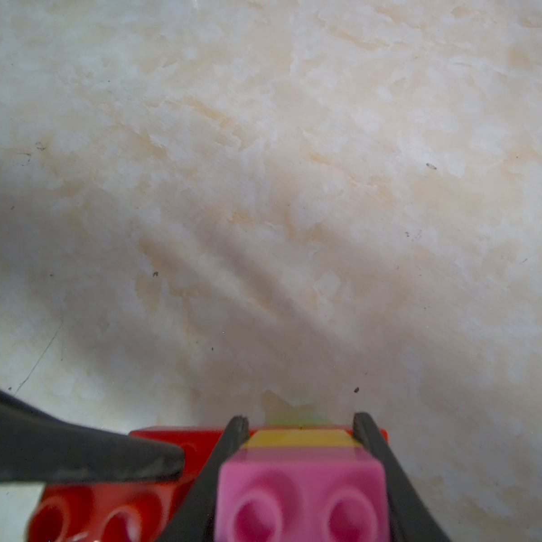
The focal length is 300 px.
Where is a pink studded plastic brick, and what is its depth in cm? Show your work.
Location: (290, 493)
Opposite edges: (217, 494), (385, 494)
Span in the image = 385 - 217 = 168 px
Physical span ≈ 3.1 cm
Distance = focal length * physical span / span in the image = 300 * 3.1 / 168 = 5.5 cm
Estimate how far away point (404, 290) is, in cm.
19.3
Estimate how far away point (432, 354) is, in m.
0.18
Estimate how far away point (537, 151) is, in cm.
23.4
